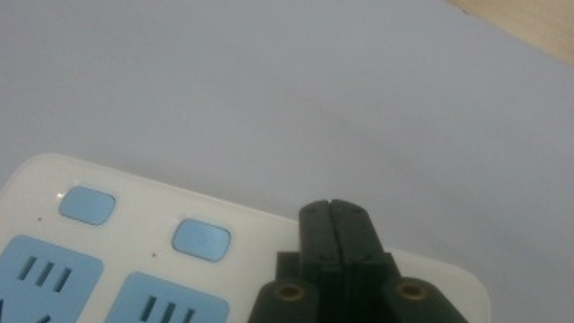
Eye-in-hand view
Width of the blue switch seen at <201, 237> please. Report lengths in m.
roughly 0.011 m
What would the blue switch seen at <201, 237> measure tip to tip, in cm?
roughly 1.8 cm
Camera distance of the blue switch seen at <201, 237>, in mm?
roughly 121 mm
